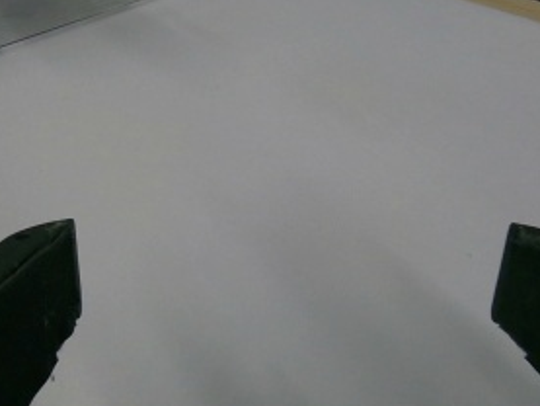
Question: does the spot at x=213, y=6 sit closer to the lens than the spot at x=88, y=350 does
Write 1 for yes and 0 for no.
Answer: 0

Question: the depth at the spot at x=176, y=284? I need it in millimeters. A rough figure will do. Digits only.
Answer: 185

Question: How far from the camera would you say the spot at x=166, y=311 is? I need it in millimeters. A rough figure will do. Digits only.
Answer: 176

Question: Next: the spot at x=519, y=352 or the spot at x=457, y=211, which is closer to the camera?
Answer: spot at x=519, y=352

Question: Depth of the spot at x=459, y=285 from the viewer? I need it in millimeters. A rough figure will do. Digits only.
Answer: 187

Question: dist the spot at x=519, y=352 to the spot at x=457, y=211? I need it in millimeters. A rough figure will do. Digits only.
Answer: 72

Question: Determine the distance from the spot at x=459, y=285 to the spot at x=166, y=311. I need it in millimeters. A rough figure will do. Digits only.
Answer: 125

